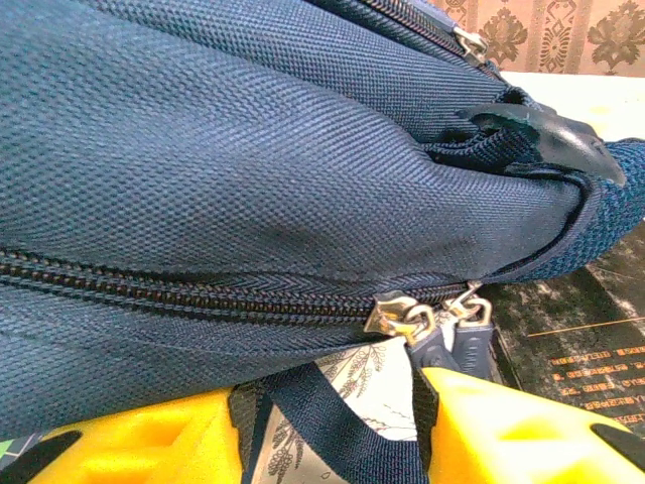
**My fingers need to get to the zip pulls seen at 429,323. Left or right, up or down, forward or back, by how much each? (in inches)**
0.8 in to the right, 0.7 in up and 0.0 in forward to reach the zip pulls seen at 429,323.

